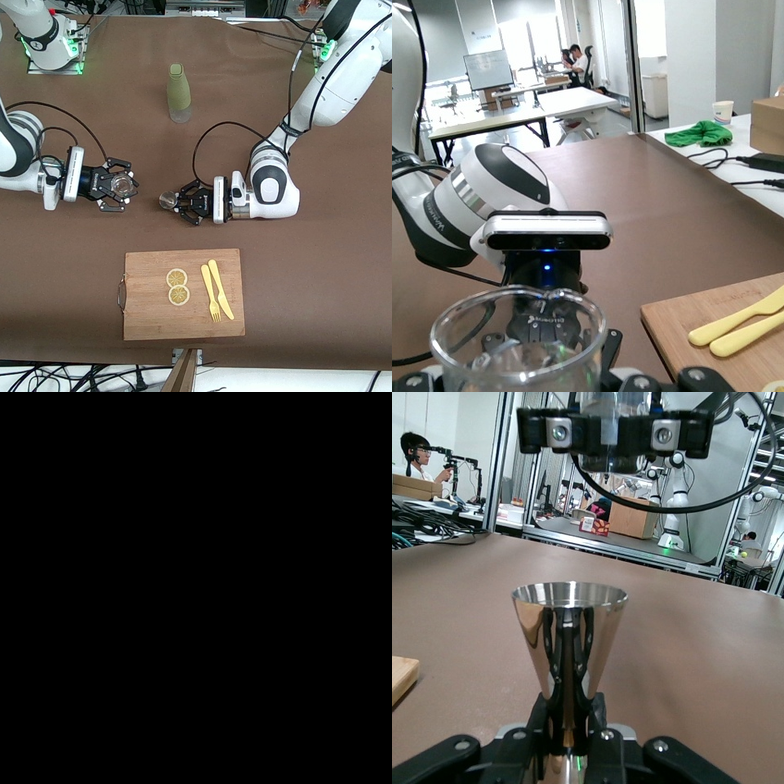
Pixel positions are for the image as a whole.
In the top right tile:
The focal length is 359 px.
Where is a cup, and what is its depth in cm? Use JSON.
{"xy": [518, 364], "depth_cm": 13.6}
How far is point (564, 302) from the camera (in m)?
0.150
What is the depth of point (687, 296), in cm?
46.9
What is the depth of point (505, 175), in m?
0.399
